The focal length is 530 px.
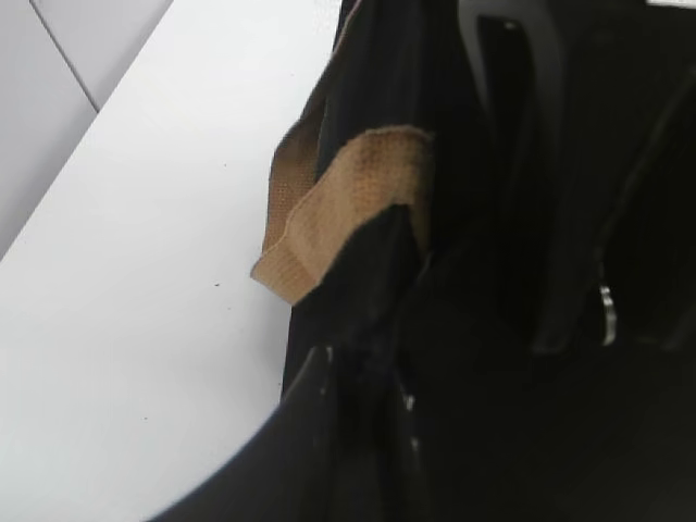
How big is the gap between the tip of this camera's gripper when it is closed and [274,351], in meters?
0.195

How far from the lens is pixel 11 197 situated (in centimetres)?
37.7

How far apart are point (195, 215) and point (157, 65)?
176mm

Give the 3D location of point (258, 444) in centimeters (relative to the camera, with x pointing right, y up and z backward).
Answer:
(-1.4, -2.9, -7.9)

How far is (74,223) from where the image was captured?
1.186ft

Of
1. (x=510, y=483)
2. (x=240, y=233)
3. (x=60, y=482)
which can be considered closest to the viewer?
(x=510, y=483)

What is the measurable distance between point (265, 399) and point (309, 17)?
0.369 m

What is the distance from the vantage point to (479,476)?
71 mm

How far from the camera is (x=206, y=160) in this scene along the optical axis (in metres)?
0.398

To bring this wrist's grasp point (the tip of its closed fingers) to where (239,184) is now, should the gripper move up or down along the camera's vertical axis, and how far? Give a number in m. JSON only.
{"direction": "up", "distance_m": 0.077}

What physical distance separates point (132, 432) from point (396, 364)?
22.4cm

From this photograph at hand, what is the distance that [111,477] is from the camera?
0.863 feet

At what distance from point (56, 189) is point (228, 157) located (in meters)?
0.121

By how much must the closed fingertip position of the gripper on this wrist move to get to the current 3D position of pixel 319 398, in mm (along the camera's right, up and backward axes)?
(-8, 6, 28)

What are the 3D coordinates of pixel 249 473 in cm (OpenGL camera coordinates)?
(-1.3, -3.0, -7.1)

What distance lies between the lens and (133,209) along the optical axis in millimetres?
370

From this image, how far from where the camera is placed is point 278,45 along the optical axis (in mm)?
482

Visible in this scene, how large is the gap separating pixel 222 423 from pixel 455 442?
227 millimetres

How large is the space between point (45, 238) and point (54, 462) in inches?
5.98

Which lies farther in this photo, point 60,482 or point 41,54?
point 41,54

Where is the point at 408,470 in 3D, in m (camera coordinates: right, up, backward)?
(0.008, -0.031, -0.074)

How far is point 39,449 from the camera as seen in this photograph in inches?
10.63

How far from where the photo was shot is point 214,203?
1.224ft

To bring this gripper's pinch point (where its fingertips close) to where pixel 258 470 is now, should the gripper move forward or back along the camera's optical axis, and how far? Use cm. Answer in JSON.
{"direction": "back", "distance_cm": 4.8}

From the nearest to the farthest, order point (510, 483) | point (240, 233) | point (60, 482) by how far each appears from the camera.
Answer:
point (510, 483)
point (60, 482)
point (240, 233)

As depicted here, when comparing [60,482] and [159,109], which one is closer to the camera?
[60,482]
